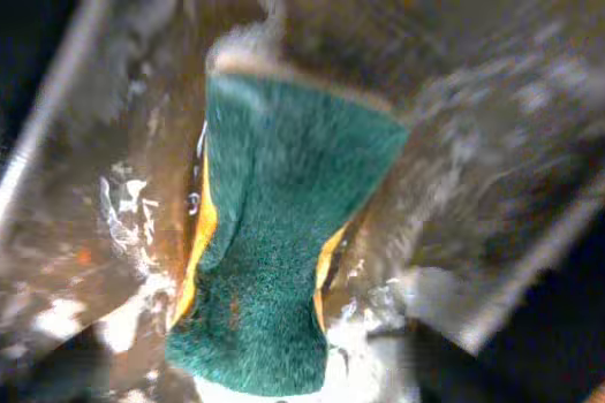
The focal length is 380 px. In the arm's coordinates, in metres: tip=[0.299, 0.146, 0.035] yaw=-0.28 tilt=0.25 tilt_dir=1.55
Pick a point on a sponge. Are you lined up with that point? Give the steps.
Sponge: at (273, 197)
Where the gripper would land: (261, 304)
Error right in the picture ≈ 0.003 m
Error up in the picture ≈ 0.033 m
Picture right, in the arm's axes = (cos(yaw), sin(yaw)) = (cos(-0.28), sin(-0.28)) = (0.961, -0.276)
Picture up, in the arm's axes = (-sin(yaw), cos(yaw)) = (0.276, 0.961)
Move = error right × picture right + error up × picture up = 0.003 × (0.961, -0.276) + 0.033 × (0.276, 0.961) = (0.012, 0.031) m
New position = tip + move = (0.299, 0.146) + (0.012, 0.031) = (0.311, 0.177) m
Length of the move = √(0.012² + 0.031²) = 0.033 m
Lined up (within 0.02 m)? 0.033 ≥ 0.02, so no
